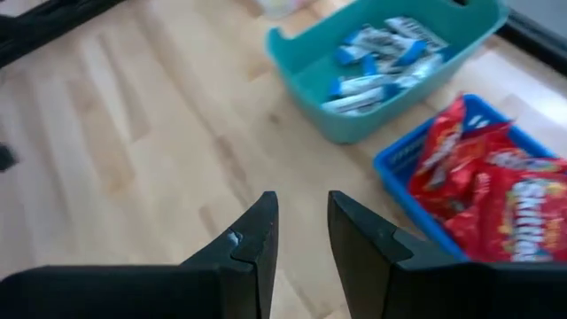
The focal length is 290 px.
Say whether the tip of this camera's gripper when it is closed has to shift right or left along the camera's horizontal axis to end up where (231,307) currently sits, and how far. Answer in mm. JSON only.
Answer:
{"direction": "left", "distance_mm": 18}

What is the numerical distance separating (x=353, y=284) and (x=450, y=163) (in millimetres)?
194

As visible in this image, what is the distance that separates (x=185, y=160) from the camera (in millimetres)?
336

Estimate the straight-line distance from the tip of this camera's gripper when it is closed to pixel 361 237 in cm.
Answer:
3.7

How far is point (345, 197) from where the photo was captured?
0.10m

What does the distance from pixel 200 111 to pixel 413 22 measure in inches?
10.88

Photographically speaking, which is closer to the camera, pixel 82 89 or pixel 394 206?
pixel 394 206

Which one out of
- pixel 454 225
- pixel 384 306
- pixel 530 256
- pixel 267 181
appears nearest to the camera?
pixel 384 306

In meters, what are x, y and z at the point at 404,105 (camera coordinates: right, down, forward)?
(0.120, -0.052, 0.283)

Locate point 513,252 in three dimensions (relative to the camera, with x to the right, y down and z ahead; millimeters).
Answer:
(160, 65, 198)

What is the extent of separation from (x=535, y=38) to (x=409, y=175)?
0.21m

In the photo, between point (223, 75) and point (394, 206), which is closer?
point (394, 206)

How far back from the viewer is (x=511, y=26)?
1.058 feet

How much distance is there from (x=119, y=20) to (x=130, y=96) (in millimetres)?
170

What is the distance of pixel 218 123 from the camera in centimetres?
35.1

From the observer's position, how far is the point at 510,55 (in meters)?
0.33

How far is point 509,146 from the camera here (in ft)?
0.75

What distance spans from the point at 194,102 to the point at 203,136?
0.06 meters

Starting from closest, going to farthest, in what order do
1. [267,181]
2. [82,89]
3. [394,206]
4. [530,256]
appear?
[530,256]
[394,206]
[267,181]
[82,89]

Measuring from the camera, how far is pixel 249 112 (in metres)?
0.35

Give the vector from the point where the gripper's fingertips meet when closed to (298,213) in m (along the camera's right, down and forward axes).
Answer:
(0.005, 0.035, 0.180)

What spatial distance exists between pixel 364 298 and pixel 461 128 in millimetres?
223

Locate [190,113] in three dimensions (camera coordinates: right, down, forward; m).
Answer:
(-0.116, -0.057, 0.363)

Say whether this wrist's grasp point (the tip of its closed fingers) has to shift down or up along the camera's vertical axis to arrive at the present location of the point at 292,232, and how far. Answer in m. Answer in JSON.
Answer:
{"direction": "down", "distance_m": 0.053}

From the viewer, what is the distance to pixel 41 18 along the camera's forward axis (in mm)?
467

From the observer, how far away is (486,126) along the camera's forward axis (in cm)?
24.6

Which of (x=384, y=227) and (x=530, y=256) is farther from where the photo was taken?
(x=530, y=256)
